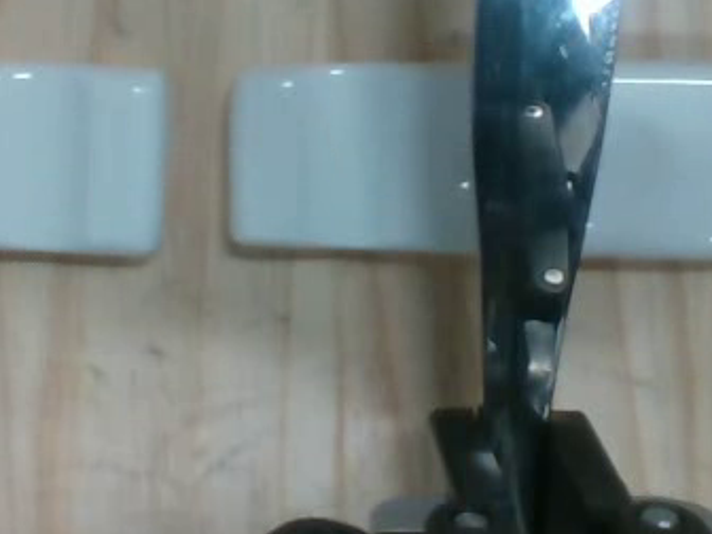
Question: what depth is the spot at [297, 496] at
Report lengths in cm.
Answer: Estimated at 23.8 centimetres.

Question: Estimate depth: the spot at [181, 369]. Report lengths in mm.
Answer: Roughly 236 millimetres.

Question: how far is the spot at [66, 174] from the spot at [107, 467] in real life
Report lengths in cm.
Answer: Roughly 5.6 centimetres in a straight line.

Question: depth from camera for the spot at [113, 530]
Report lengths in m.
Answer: Around 0.242 metres.

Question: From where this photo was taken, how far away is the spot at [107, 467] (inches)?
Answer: Estimated at 9.4 inches.

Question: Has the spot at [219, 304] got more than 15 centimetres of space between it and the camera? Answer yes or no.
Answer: Yes.

